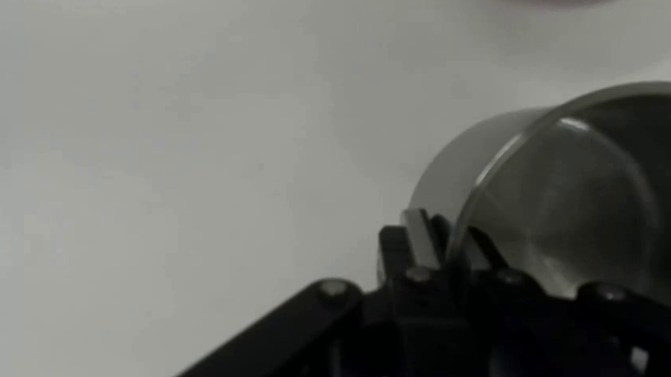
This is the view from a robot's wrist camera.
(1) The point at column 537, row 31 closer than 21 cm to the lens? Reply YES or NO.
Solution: NO
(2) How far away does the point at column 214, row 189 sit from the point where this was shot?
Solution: approx. 23.9 cm
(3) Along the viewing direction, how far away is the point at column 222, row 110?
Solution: approx. 23.5 cm
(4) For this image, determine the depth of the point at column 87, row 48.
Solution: approx. 22.0 cm
